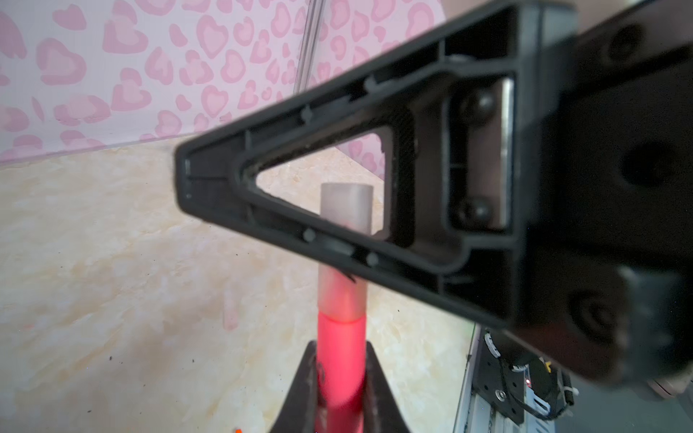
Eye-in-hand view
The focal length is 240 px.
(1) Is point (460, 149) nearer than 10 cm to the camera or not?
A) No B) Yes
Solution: B) Yes
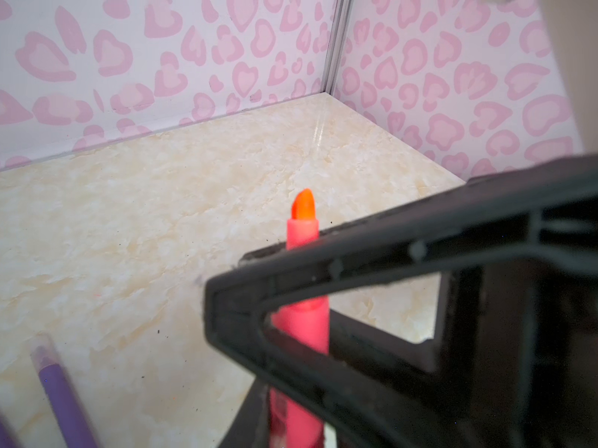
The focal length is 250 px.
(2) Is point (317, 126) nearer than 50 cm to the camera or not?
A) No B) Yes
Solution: A) No
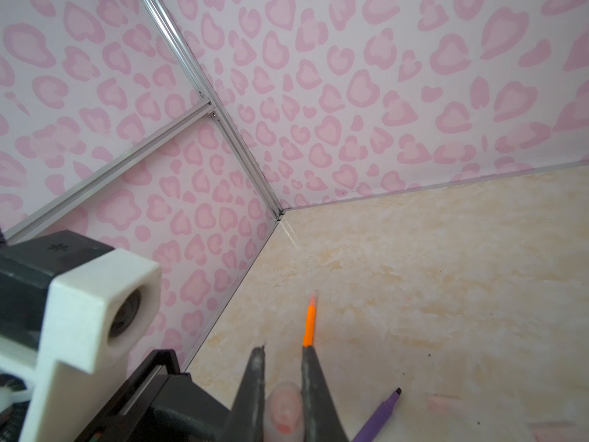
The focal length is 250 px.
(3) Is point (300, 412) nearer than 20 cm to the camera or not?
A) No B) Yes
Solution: B) Yes
